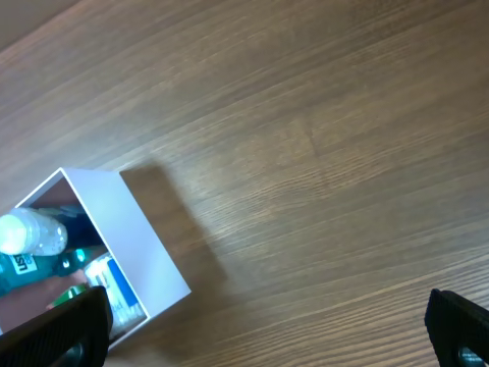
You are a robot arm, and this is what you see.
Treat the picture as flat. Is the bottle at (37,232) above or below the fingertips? Above
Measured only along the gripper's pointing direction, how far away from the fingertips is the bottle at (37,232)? 21.5 cm
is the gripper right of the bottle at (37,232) Yes
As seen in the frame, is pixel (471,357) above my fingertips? No
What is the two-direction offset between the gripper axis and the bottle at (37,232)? 25.1 cm to the left, 11.8 cm down
